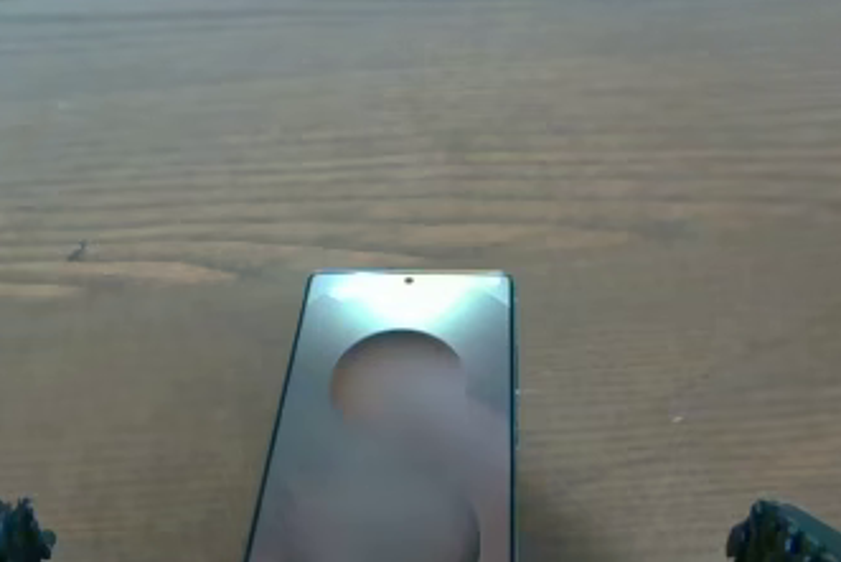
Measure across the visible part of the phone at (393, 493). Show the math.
Physical span: about 7.5 cm
Edge pixels: (260, 493), (511, 493)
Span in pixels = 511 - 260 = 251 px
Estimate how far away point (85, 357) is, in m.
0.299
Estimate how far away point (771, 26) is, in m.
0.433
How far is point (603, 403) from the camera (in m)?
0.272
